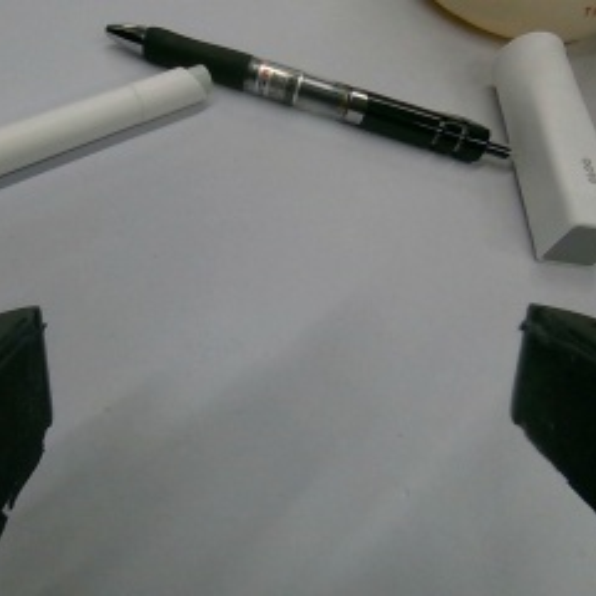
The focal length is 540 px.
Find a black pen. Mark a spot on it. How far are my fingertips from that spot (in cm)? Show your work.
Where the fingertips would meet: pixel (269, 334), depth ~ 11.4 cm
Black pen: pixel (445, 132), depth ~ 18.1 cm
Ahead = object depth - fingertip depth = 18.1 - 11.4 = 6.7 cm
Right of the fingertips ~ 6.5 cm
Down from the fingertips ~ -6.3 cm
Total distance = sqrt(ahead**2 + right**2 + down**2) = sqrt(6.7**2 + 6.5**2 + (-6.3)**2) = 11.3 cm
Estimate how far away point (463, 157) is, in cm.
18.5
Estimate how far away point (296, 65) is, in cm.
20.6
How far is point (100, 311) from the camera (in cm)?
14.2
